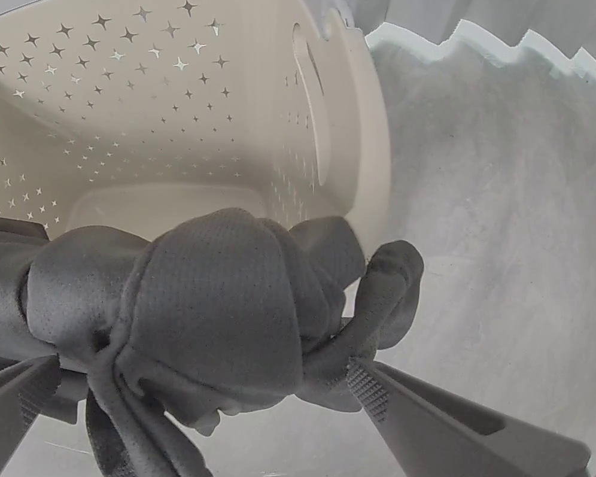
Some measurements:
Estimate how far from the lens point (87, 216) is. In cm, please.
42.0
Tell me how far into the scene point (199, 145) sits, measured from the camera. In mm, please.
369
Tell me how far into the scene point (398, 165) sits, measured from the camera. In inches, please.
21.0
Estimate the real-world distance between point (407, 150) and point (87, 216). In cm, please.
55.8
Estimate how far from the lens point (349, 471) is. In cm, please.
36.7
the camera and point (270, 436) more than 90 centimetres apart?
No
